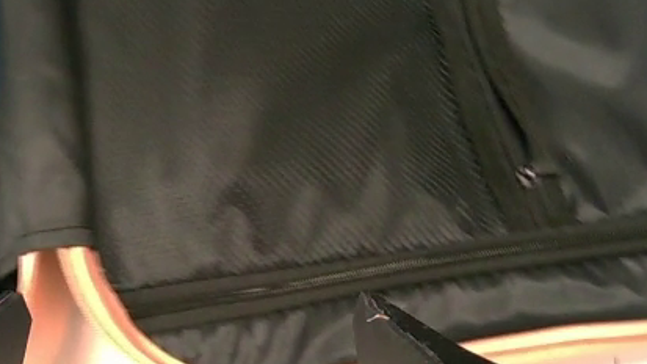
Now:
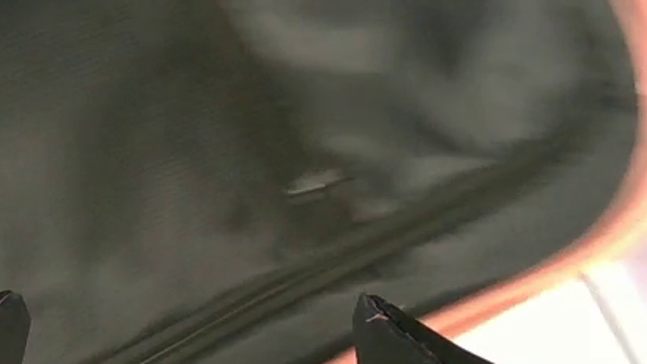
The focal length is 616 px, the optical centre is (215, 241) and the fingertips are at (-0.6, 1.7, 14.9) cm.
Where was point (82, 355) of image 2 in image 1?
[264, 259]
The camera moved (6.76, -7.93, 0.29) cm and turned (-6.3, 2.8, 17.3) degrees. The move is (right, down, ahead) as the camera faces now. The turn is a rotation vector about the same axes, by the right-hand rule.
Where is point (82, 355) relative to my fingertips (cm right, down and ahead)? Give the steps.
Match in image 1: (264, 259)
Lens distortion: small
Corrected for the turn = (264, 259) rotated by (6.3, -2.8, -17.3) degrees = (227, 181)
Disparity in y = 181 - 355 = -174 px
Pixels from centre = 181 - 241 = -60 px
Depth = (focal length × move down - pixels from centre × move ahead) / disparity = (616 × (-7.93) - (-60) × 0.29) / (-174) = (-4884.88 - (-17.4)) / (-174) = -4867.48 / (-174) = 28.0 cm
Right of the camera = (x - centre x) × depth / focal length = (82 - 215) × 28.0 / 616 = -6.0 cm
Down from the camera = (y - centre y) × depth / focal length = (355 - 241) × 28.0 / 616 = 5.2 cm
Offset = (right, down, depth) - fingertips = (-6.0, 5.2, 28.0) - (-0.6, 1.7, 14.9) = (-5.4, 3.5, 13.1) cm
Between the fingers? no
